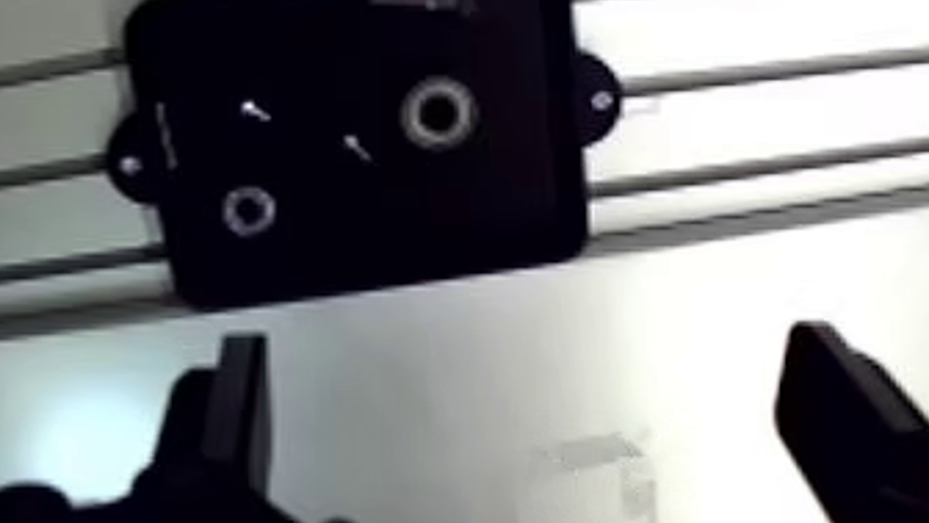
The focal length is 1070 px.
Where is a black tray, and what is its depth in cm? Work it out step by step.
Position in the image: (518, 214)
Opposite edges: (105, 164), (620, 90)
Size in pixels = √((620 - 105)² + (164 - 90)²) = 520 px
Physical size ≈ 24.3 cm
Distance = focal length × physical size / size in pixels = 1070 × 24.3 / 520 = 50.0 cm
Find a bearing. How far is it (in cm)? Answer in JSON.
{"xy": [440, 117], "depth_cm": 48.3}
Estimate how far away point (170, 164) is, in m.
0.491
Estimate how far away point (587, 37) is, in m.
0.484
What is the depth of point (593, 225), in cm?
52.1
